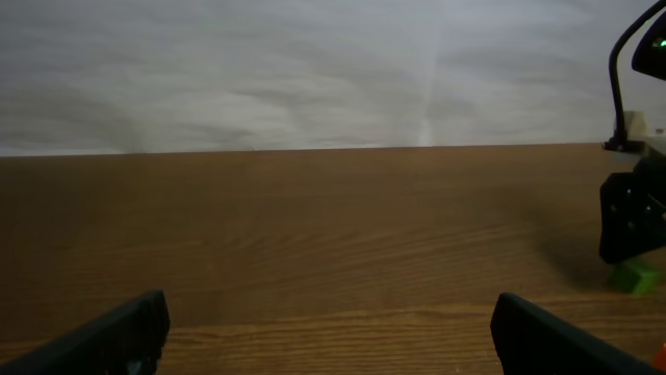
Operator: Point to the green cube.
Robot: (636,275)
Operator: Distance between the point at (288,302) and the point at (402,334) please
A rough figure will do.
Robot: 4 in
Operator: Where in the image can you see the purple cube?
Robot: Purple cube not visible
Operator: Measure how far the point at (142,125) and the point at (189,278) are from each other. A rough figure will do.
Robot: 15 in
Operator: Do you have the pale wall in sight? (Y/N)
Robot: Y
